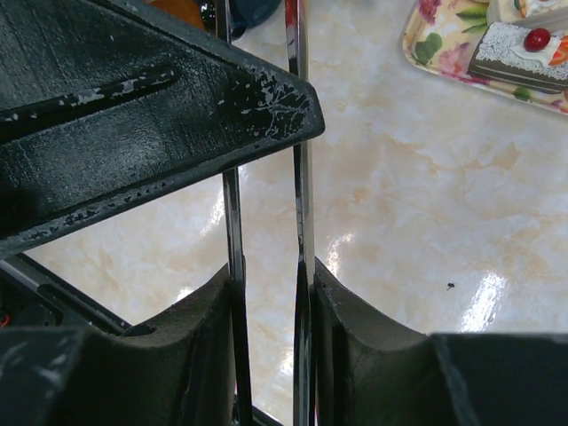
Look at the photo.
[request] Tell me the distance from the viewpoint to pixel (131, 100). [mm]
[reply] about 74mm
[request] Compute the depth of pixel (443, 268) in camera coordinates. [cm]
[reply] about 26.9cm
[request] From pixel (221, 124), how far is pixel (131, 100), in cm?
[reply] about 1.9cm
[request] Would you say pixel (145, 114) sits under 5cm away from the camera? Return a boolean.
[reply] false
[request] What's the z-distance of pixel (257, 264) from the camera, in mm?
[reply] about 314mm
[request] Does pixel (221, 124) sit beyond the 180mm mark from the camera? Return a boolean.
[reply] false
